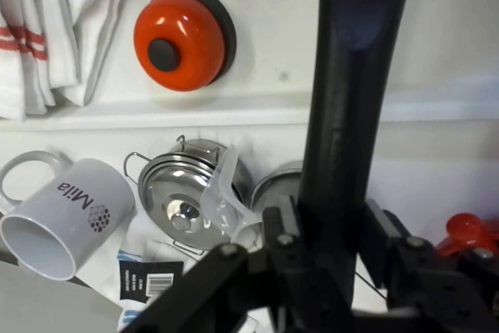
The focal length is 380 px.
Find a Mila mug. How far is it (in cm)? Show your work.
Location: (83, 207)
Endpoints: (10, 161), (100, 246)
Apparent span = sqrt((100 - 10)^2 + (246 - 161)^2) = 124 px
Actual span ≈ 12.2 cm
Depth = focal length * actual span / apparent span = 380 * 12.2 / 124 = 37.4 cm
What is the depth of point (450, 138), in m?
0.263
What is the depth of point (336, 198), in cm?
15.0
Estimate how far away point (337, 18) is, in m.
0.131
